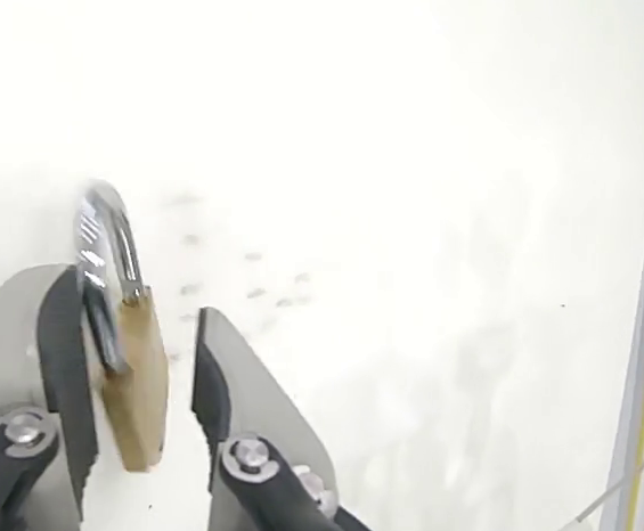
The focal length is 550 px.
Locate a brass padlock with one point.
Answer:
[137,389]

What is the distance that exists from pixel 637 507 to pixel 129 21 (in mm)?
3379

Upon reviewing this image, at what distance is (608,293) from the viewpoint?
47.2 cm

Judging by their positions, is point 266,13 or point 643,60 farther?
point 643,60

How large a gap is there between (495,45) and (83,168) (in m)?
0.232

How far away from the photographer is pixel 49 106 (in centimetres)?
14.2

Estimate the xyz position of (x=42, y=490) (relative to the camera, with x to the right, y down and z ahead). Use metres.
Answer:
(-0.042, 0.035, 0.074)

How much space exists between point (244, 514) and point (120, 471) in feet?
0.355

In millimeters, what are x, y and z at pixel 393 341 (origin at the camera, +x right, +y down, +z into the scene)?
(33, 36, 275)

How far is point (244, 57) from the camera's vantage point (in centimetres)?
19.3

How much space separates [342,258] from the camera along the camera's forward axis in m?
0.241

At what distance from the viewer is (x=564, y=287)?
1.351 ft

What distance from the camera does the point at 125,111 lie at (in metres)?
0.160

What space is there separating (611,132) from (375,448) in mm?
286

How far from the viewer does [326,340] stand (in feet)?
0.785

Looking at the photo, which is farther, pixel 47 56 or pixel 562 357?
pixel 562 357

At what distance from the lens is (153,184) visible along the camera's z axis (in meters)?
0.169

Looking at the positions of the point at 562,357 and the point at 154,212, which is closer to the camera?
the point at 154,212
